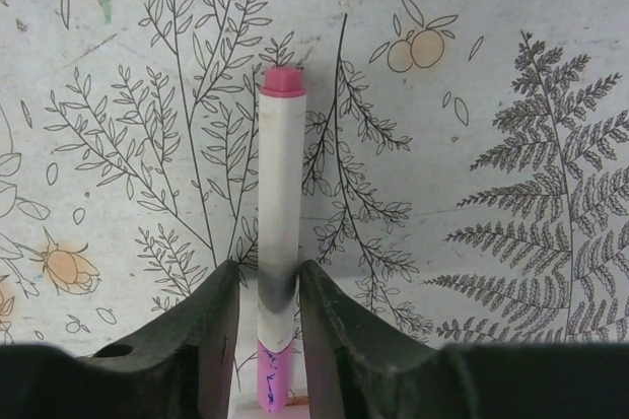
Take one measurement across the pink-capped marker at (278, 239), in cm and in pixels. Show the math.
Real size ≈ 1.2 cm
Edge pixels: (259, 239), (299, 240)
Size in pixels = √((299 − 259)² + (240 − 239)²) = 40 px
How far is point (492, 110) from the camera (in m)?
0.13
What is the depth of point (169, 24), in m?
0.12
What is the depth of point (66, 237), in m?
0.14
